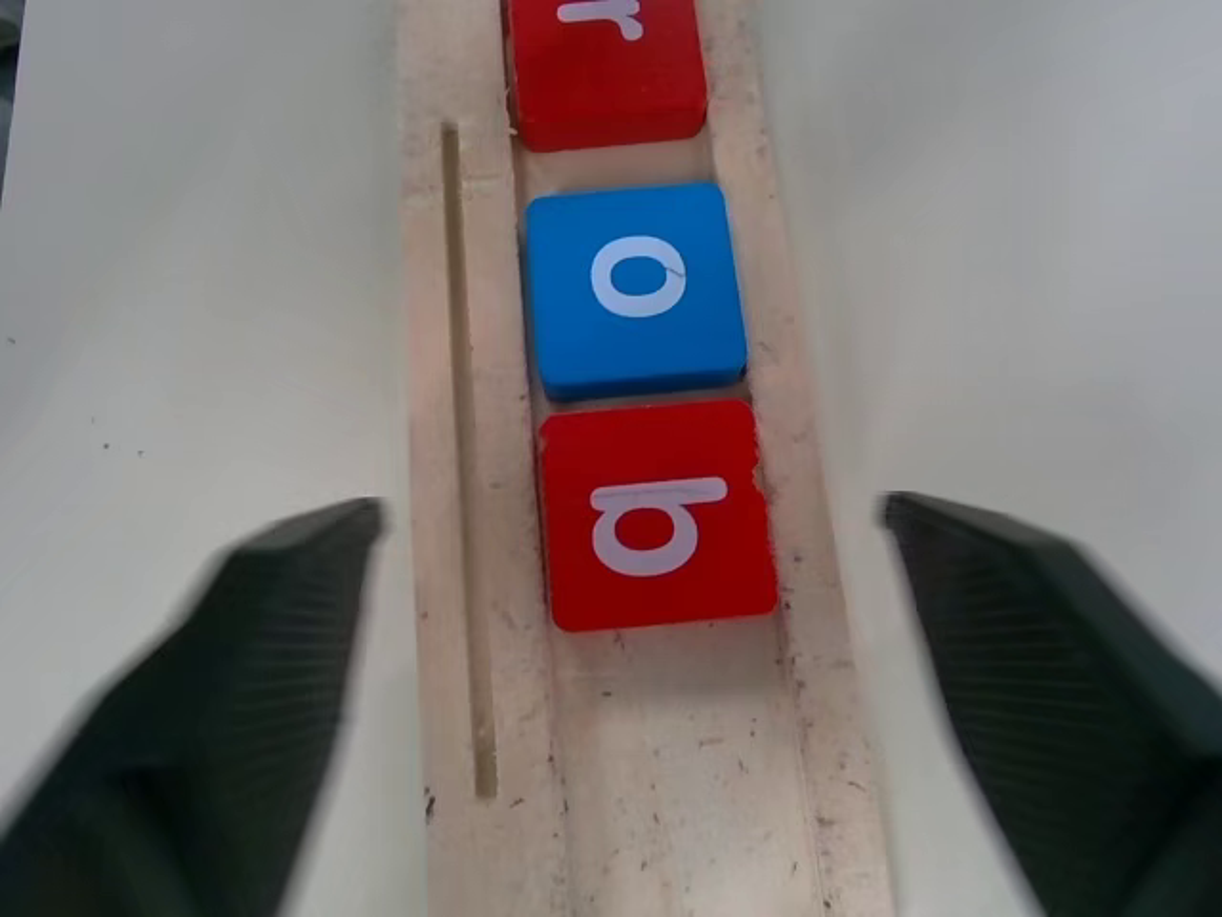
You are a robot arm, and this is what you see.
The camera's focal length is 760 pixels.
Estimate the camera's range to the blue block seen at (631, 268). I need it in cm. 11.1 centimeters
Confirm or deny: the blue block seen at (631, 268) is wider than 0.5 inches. yes
